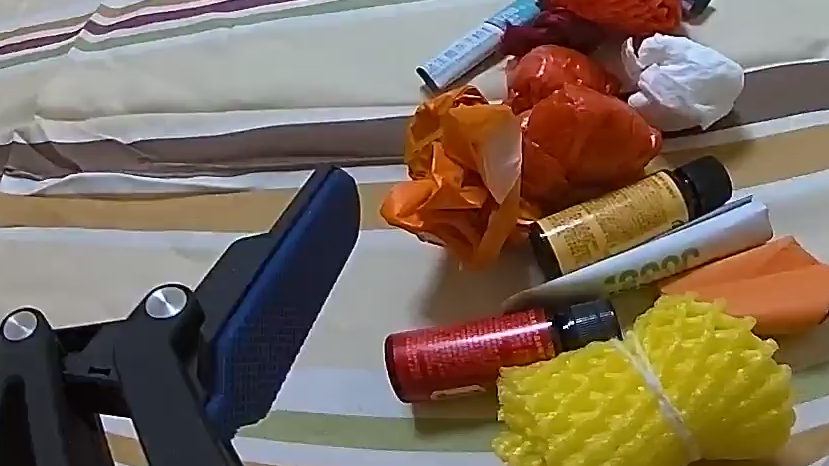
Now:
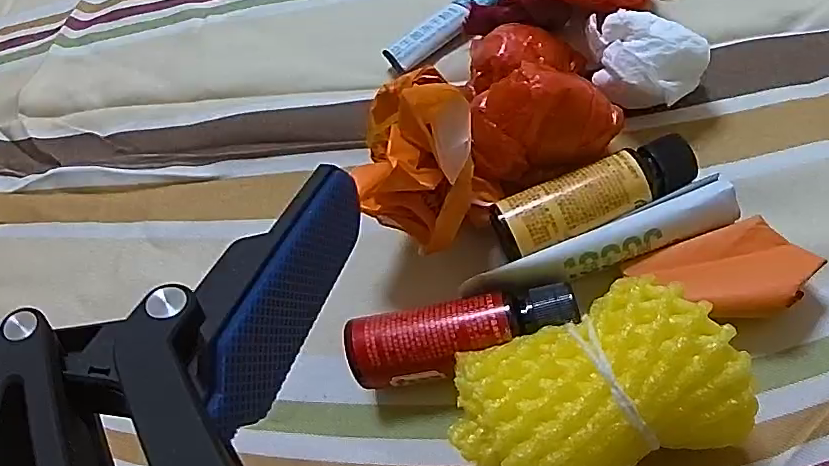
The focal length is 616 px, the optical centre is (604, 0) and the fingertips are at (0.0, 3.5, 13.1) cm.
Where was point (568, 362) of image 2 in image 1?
[617, 376]
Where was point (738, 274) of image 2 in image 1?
[771, 292]
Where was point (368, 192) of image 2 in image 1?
[410, 209]
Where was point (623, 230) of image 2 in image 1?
[663, 249]
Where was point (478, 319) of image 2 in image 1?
[521, 334]
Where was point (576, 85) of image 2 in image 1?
[617, 107]
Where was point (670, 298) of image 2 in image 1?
[715, 314]
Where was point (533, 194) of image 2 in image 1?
[575, 213]
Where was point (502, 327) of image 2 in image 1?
[545, 342]
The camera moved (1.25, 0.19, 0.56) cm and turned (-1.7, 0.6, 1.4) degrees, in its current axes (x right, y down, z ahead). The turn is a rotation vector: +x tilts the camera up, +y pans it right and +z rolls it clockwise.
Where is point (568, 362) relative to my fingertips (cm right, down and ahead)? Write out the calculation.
In image 1: (617, 376)
Lens distortion: too large to triangulate
Depth by eye ≈ 12.6 cm
Right of the camera ≈ -0.9 cm
Down from the camera ≈ 8.5 cm
Offset = (right, down, depth) − fingertips = (-0.9, 8.5, 12.6) − (0.0, 3.5, 13.1) = (-0.9, 5.0, -0.5) cm
If I closed now, would that point be between the fingertips? no
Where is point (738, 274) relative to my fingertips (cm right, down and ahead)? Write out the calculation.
In image 1: (771, 292)
Lens distortion: too large to triangulate
Depth by eye ≈ 16.9 cm
Right of the camera ≈ 4.0 cm
Down from the camera ≈ 8.2 cm
Offset = (right, down, depth) − fingertips = (4.0, 8.2, 16.9) − (0.0, 3.5, 13.1) = (4.0, 4.7, 3.8) cm
If I closed now, would that point be between the fingertips? no
